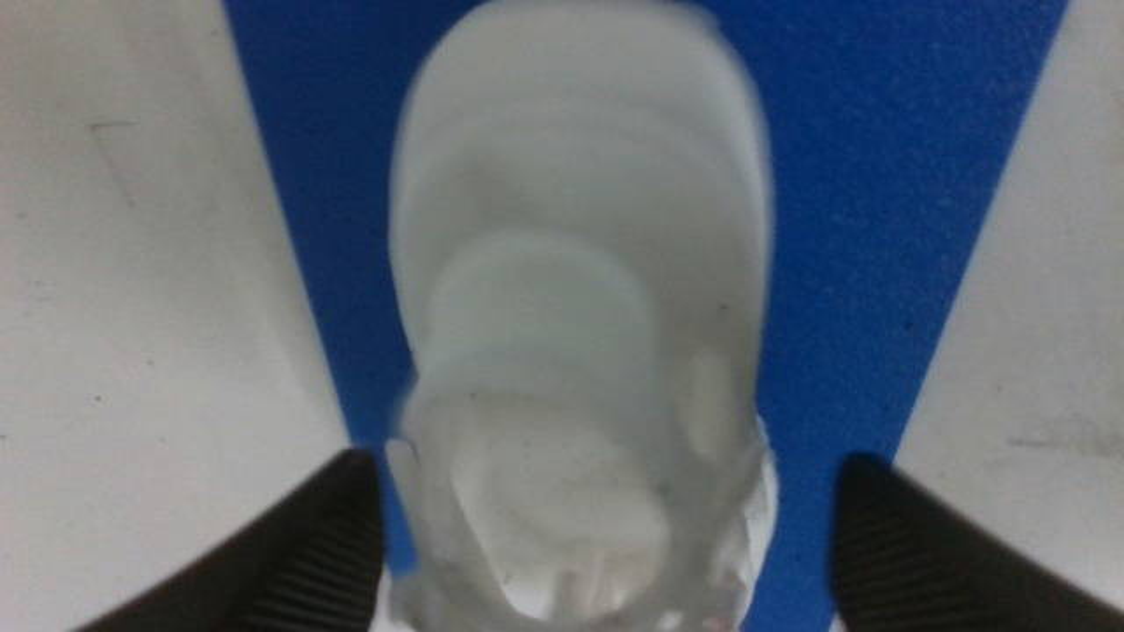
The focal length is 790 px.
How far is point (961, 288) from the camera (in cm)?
12.6
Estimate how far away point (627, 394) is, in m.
0.133
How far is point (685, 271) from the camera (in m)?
0.128
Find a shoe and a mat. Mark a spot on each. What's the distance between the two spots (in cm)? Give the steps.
Shoe: at (580, 334), depth ≈ 13.2 cm
Mat: at (880, 209), depth ≈ 11.9 cm
Difference in the image plane ≈ 4.8 cm
Depth difference = 13.2 - 11.9 = 1.3 cm
Total distance = √(difference in the image plane² + depth difference²) = √(4.8² + 1.3²) = 5.0 cm
